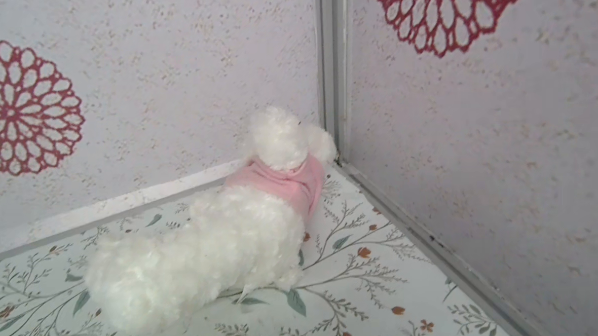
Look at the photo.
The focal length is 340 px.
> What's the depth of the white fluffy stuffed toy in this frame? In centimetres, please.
Around 29.7 cm.
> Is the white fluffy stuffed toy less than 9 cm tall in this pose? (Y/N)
N
